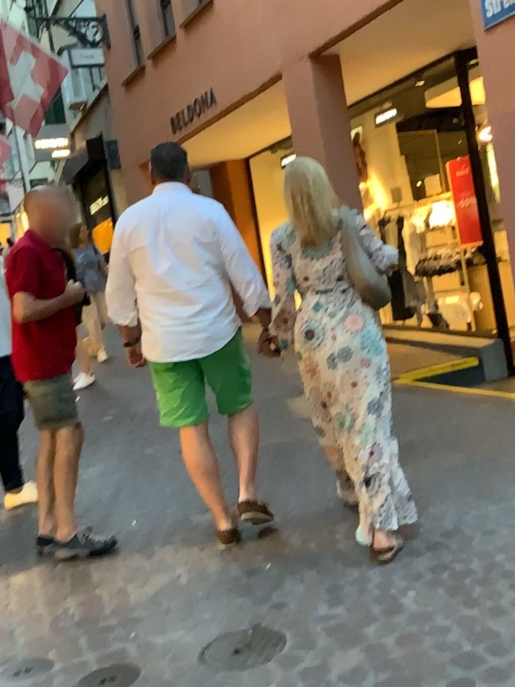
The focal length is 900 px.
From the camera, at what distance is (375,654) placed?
2.83 m

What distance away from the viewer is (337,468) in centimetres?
370

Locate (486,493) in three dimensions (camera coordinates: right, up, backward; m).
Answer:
(1.05, -0.69, -4.14)

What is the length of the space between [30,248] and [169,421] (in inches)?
41.3

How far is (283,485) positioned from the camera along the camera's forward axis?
481cm

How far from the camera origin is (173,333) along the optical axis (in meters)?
3.83

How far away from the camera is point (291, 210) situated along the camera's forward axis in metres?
3.79

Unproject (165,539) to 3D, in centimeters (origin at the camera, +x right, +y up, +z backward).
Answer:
(-42, -89, -420)

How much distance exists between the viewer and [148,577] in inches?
149

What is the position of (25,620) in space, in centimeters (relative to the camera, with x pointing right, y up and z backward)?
(-88, -105, -355)

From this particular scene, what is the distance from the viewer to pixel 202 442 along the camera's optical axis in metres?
4.03

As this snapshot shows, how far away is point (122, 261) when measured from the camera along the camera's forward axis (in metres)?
3.93

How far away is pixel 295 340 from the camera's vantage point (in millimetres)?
3791

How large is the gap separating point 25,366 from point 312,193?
1581 mm

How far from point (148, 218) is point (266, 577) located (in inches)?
61.6
